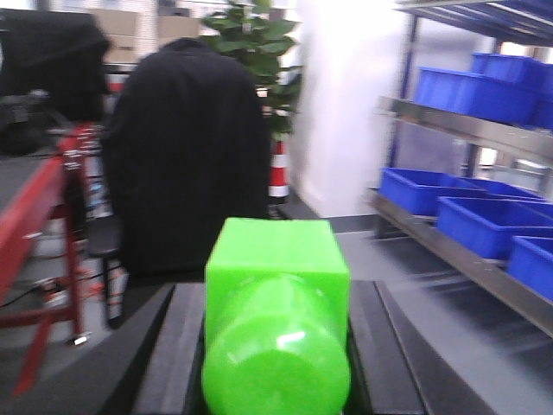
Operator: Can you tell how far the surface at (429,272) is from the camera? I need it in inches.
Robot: About 92.3 inches
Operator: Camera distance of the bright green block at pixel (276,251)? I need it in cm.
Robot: About 9.4 centimetres
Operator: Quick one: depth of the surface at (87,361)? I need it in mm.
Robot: About 75 millimetres
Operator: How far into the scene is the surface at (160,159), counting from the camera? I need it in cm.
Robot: About 133.4 centimetres
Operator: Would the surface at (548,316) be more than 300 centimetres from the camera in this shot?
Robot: No
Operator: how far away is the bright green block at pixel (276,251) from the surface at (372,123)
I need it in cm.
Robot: About 257.8 centimetres
